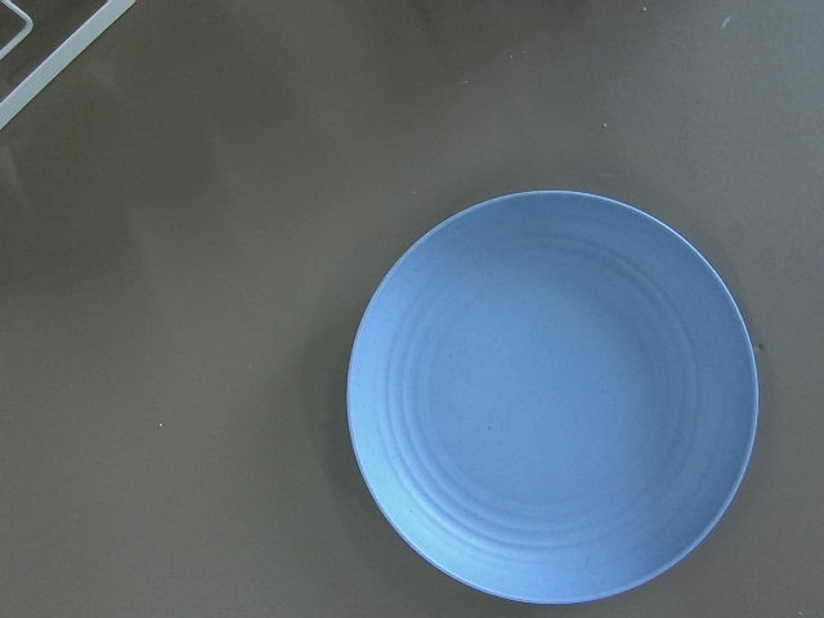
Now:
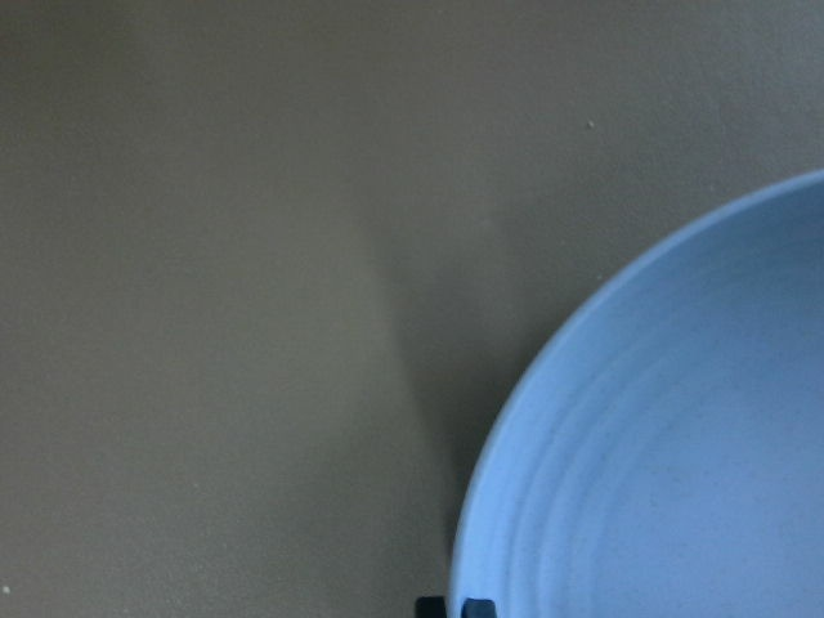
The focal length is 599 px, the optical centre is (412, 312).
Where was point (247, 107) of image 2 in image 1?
[261, 199]
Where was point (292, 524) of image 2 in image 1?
[289, 385]
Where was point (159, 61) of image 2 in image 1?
[223, 184]
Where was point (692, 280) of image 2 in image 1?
[450, 254]
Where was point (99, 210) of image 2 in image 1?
[198, 247]
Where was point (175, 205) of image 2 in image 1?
[231, 243]
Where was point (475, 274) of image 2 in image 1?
[364, 263]
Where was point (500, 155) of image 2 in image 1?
[370, 211]
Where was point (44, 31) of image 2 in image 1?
[174, 175]
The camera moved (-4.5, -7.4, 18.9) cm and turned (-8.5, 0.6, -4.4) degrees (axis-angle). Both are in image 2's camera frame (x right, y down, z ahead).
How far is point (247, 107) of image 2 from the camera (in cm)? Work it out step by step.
In image 1: (261, 199)
Lens distortion: small
With the camera's turn undone = (261, 199) rotated by (8.5, -0.6, 4.4) degrees = (261, 91)
Shift in y = 91 - 107 = -16 px
Pixels from centre = 91 - 312 = -221 px
Depth = (focal length * move down - pixels from centre * move ahead) / shift = (599 * (-7.4) - (-221) * 18.9) / (-16) = (-4432.6 - (-4176.9)) / (-16) = -255.7 / (-16) = 16.0 cm
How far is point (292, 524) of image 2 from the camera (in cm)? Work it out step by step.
In image 1: (289, 385)
Lens distortion: small
With the camera's turn undone = (289, 385) rotated by (8.5, -0.6, 4.4) degrees = (281, 286)
Shift in y = 286 - 524 = -238 px
Pixels from centre = 286 - 312 = -26 px
Depth = (focal length * move down - pixels from centre * move ahead) / shift = (599 * (-7.4) - (-26) * 18.9) / (-238) = (-4432.6 - (-491.4)) / (-238) = -3941.2 / (-238) = 16.6 cm
